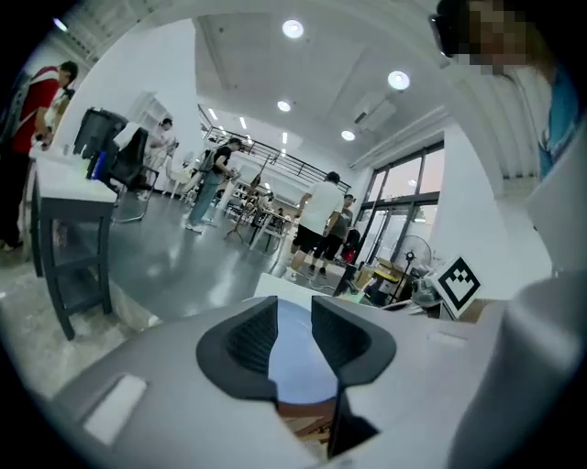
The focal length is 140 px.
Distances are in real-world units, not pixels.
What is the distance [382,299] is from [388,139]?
4714 mm

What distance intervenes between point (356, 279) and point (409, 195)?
2696mm

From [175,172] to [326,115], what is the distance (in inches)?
210.10

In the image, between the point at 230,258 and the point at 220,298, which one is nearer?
the point at 220,298

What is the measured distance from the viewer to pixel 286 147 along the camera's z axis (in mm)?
5724

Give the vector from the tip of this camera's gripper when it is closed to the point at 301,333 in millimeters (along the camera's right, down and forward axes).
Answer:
(7, 185, 169)

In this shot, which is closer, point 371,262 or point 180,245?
point 180,245

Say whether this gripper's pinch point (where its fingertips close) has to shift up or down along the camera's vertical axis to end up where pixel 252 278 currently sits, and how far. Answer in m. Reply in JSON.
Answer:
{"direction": "down", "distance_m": 0.462}

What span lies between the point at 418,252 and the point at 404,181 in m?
2.381

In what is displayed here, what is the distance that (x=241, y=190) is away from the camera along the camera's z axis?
5355 millimetres

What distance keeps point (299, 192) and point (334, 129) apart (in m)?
2.972

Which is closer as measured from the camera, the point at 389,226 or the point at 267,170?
the point at 389,226

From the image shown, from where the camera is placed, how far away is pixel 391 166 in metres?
4.242

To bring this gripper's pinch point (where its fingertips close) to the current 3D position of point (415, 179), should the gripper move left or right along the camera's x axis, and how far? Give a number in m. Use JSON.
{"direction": "right", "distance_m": 3.352}

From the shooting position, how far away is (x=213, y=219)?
9.965ft

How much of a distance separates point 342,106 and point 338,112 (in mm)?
272

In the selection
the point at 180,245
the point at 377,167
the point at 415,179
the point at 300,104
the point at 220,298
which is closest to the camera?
the point at 220,298

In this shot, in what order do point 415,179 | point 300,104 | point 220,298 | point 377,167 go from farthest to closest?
point 377,167 > point 300,104 > point 415,179 > point 220,298

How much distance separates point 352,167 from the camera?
5748 millimetres

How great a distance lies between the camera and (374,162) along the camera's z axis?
4.718 meters

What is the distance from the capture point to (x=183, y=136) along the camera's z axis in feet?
8.641

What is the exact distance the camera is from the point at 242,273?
1.437 m

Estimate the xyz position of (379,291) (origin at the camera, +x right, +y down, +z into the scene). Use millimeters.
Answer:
(1453, 1039, 2068)

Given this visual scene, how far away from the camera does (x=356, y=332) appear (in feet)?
0.184

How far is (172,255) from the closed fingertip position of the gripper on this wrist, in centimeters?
150.9

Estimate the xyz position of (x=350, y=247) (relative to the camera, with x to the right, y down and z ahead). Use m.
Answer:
(1.895, 0.548, 4.493)

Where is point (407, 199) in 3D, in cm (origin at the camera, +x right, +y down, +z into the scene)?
(304.6, -87.9, 309.5)
